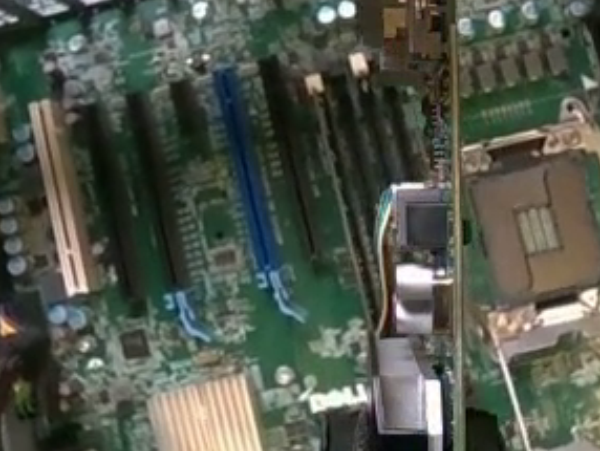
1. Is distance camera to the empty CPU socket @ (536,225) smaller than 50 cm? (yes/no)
Yes.
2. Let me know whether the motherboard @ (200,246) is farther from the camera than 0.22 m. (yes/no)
Yes.
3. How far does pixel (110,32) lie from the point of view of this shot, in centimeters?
About 37.5 cm.
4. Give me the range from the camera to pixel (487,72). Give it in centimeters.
About 34.7 cm.
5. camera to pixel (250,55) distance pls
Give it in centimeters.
About 36.7 cm.
